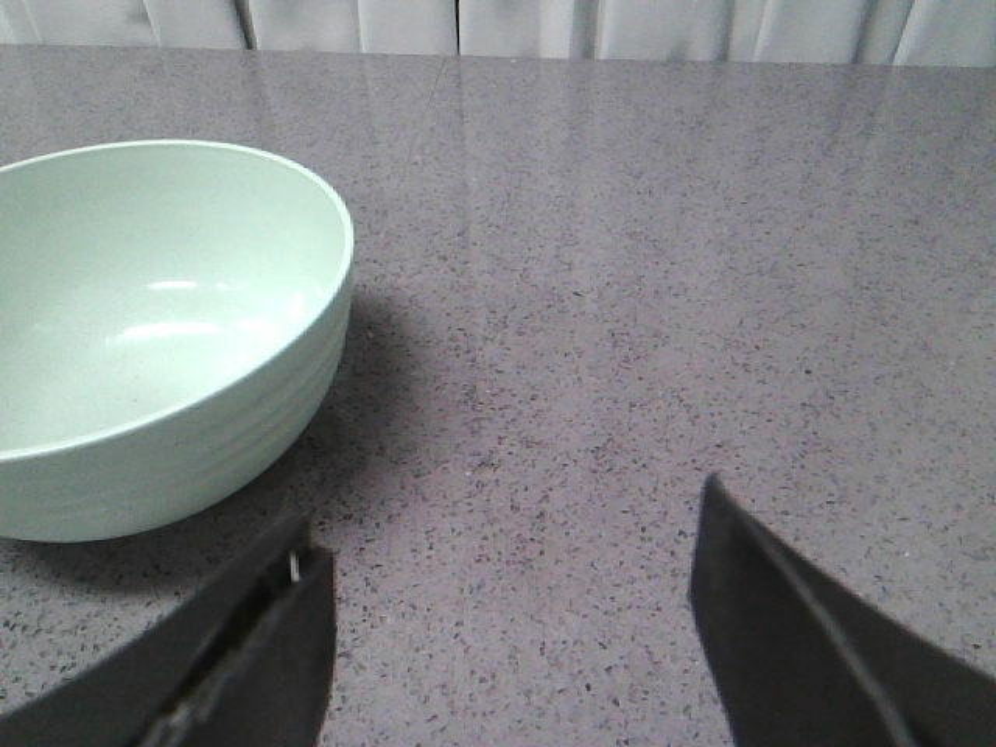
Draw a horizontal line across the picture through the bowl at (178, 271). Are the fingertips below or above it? The fingertips appear below the bowl at (178, 271) in the picture.
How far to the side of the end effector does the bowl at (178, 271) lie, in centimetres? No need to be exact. Looks like 16 centimetres left.
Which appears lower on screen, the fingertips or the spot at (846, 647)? In the 2D image, the spot at (846, 647) appears lower than the fingertips.
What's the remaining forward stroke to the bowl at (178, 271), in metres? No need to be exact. 0.28 metres in the pointing direction.
